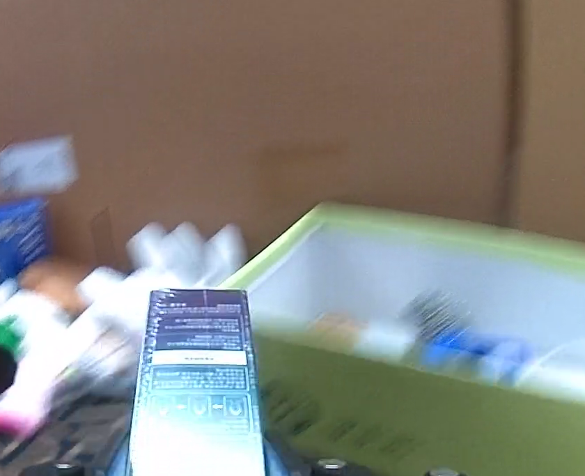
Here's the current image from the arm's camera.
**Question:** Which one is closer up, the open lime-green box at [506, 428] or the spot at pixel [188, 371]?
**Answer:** The spot at pixel [188, 371]

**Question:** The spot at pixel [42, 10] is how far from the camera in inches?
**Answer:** 14.2 in

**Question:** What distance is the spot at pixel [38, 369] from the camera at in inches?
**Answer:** 13.1 in

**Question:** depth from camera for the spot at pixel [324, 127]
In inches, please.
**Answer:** 15.0 in

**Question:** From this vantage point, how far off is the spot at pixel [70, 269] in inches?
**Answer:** 17.5 in

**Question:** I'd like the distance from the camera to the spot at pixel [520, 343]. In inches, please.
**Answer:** 13.5 in

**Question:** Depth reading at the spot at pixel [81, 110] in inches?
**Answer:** 15.4 in

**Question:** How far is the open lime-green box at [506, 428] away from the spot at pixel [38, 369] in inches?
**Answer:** 12.0 in

